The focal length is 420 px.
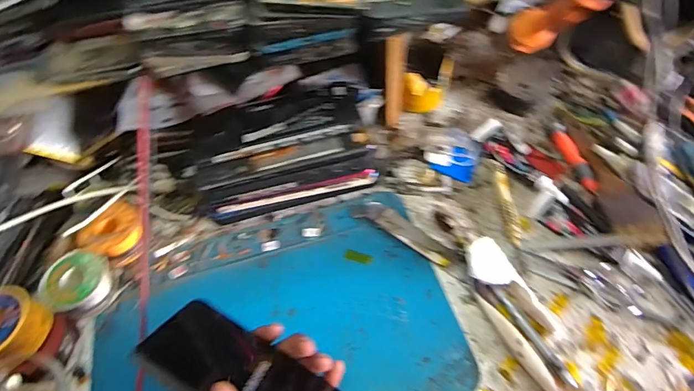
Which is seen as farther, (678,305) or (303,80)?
(303,80)

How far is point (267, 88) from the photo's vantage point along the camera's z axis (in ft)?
1.42

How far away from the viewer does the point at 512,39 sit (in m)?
0.38

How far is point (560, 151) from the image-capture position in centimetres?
43.5

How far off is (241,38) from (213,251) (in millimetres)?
202

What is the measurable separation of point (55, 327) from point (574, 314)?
425 mm

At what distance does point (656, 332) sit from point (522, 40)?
0.871ft

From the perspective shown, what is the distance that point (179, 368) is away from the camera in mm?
411

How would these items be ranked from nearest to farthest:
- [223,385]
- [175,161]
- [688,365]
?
[223,385]
[688,365]
[175,161]

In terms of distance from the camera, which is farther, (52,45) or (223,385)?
(52,45)

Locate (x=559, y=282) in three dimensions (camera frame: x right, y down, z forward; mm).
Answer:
(183, 75, 360)

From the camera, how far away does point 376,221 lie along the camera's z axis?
0.40 meters

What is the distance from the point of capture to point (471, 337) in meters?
0.34

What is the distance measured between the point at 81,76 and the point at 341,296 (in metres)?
0.28

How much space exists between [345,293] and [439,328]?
84 millimetres

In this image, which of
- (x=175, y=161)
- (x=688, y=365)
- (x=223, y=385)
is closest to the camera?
(x=223, y=385)

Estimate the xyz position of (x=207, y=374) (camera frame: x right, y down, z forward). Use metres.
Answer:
(-0.141, 0.181, 0.422)

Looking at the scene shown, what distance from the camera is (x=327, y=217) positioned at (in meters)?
0.41

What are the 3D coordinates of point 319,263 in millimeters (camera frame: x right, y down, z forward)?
(-26, 62, 384)

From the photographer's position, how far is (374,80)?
43.1cm

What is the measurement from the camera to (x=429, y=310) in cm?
35.3

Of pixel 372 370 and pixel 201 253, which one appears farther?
pixel 201 253

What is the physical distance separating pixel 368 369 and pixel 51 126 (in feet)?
1.31
